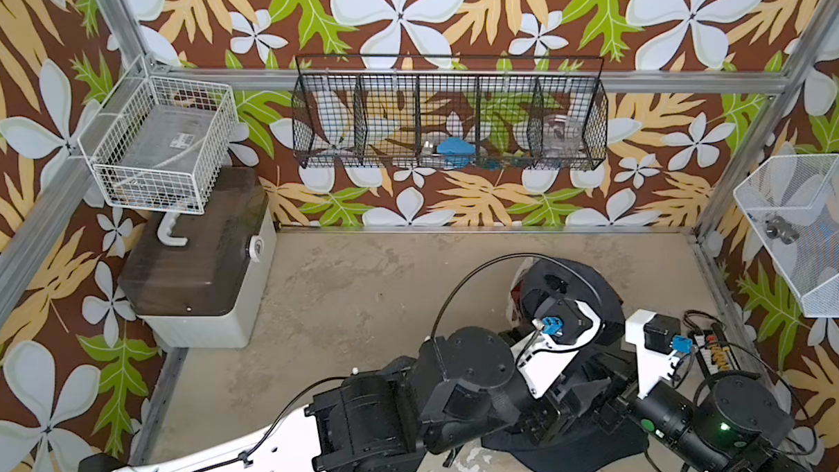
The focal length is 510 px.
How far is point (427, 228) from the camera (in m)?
1.268
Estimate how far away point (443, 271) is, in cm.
116.7
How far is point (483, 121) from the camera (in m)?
1.007
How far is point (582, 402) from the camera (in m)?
0.467
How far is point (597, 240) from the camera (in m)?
1.220
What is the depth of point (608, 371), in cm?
58.0
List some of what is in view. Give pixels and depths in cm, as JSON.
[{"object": "white box with brown lid", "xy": [192, 279], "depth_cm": 93.6}]
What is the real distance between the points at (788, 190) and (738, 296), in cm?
26.8
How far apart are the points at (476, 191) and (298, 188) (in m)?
0.415
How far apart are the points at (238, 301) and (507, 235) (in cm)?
63.0
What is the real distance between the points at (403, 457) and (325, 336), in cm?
66.9
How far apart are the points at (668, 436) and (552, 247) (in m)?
0.705
